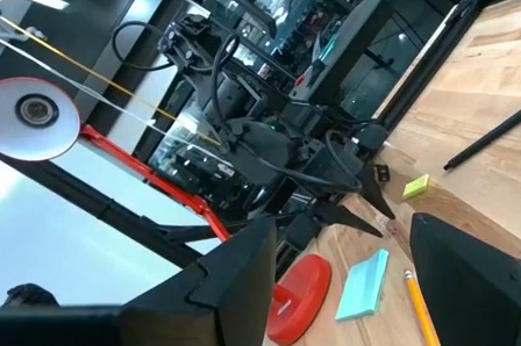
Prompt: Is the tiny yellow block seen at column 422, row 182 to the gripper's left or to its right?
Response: right

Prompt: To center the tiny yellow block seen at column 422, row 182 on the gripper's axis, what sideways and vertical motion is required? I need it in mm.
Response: 131 right, 138 down

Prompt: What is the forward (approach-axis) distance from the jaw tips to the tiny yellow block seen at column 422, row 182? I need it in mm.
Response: 352

